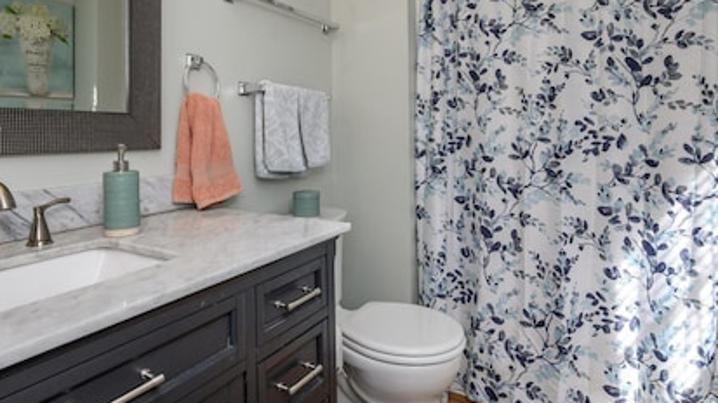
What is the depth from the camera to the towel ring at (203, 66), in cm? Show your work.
Opposite edges: (189, 52), (189, 93)
Actual size across the view ≈ 12.7 cm
Apparent size = 93 − 52 = 41 px
Focal length ≈ 450 px
Distance = focal length × actual size / apparent size = 450 × 12.7 / 41 = 139.4 cm
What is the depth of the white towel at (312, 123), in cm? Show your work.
Opposite edges: (313, 90), (315, 169)
Actual size across the view ≈ 31.7 cm
Apparent size = √((315 − 313)² + (169 − 90)²) = 79 px
Distance = focal length × actual size / apparent size = 450 × 31.7 / 79 = 180.6 cm
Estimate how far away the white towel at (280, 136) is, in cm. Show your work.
Opposite edges: (278, 84), (281, 178)
Actual size across the view ≈ 34.3 cm
Apparent size = √((281 − 278)² + (178 − 84)²) = 94 px
Distance = focal length × actual size / apparent size = 450 × 34.3 / 94 = 164.2 cm
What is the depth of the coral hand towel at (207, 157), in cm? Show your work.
Opposite edges: (211, 95), (205, 208)
Actual size across the view ≈ 34.5 cm
Apparent size = √((211 − 205)² + (208 − 95)²) = 113 px
Distance = focal length × actual size / apparent size = 450 × 34.5 / 113 = 137.4 cm
